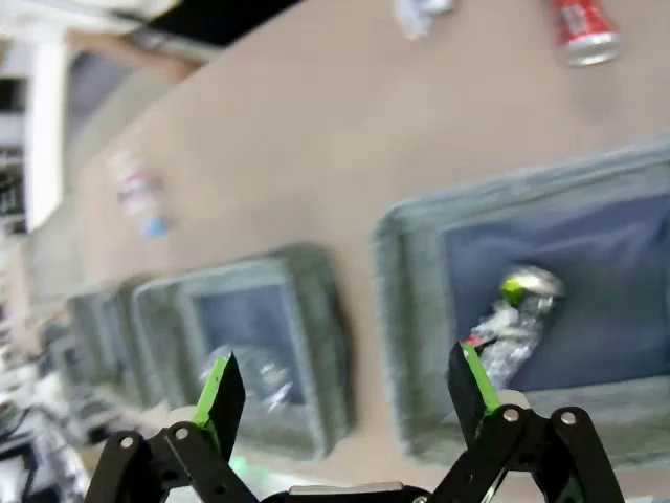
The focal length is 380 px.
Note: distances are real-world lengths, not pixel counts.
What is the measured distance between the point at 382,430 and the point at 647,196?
353 millimetres

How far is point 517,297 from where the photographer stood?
0.864ft

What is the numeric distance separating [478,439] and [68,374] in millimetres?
2382

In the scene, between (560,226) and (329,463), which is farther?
(329,463)

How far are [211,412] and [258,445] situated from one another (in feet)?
1.22

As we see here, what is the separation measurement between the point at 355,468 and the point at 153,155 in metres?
0.56

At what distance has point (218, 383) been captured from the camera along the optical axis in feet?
0.39

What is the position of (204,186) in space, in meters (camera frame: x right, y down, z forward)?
(-0.177, -0.105, 0.508)

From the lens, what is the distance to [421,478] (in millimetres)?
382

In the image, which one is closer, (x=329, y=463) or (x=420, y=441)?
(x=420, y=441)

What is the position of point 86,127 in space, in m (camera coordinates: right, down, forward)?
(-2.088, -1.141, 2.650)

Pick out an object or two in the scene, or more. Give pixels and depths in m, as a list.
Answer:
- red can [583, 25]: 0.197 m

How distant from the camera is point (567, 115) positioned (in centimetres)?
25.7

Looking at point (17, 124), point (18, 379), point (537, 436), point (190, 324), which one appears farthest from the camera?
point (17, 124)

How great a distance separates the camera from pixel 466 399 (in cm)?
11.3

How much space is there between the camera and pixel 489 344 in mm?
283

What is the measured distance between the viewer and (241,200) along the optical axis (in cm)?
47.1

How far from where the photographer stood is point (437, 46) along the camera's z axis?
1.010ft
